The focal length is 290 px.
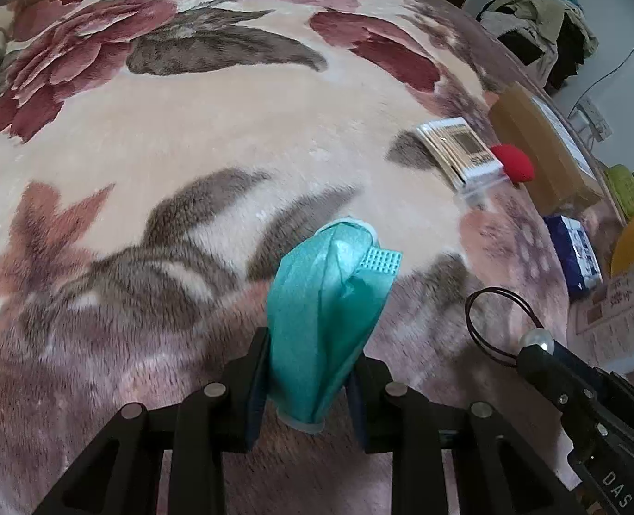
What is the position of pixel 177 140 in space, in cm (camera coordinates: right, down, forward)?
(-11.8, -10.1, 21.0)

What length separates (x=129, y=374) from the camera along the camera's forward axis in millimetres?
140

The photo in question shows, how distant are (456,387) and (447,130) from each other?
0.223 meters

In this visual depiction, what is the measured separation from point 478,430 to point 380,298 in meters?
0.052

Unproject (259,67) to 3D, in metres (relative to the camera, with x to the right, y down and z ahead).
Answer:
(-0.059, -0.204, 0.252)

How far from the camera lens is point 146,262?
0.158 meters

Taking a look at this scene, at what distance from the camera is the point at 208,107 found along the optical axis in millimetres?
228

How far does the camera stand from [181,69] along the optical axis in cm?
25.6

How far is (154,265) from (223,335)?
0.204 feet

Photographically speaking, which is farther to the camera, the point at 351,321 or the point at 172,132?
the point at 172,132

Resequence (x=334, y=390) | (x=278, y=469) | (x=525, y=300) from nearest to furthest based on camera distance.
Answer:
(x=334, y=390) → (x=278, y=469) → (x=525, y=300)

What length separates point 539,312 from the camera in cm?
19.9

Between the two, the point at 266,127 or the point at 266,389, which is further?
the point at 266,127

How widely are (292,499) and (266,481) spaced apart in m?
0.020

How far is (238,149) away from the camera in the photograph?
202 millimetres

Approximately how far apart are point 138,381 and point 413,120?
1.053 ft

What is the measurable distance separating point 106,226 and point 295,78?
217 mm

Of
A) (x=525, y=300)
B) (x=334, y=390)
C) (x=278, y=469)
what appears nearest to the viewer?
(x=334, y=390)

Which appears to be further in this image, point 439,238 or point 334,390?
point 439,238

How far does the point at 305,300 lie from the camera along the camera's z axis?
0.301ft

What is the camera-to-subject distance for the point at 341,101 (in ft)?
0.784

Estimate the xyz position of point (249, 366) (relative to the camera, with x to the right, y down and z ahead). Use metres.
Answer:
(-0.022, 0.036, 0.088)

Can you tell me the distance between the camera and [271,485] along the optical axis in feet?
0.425
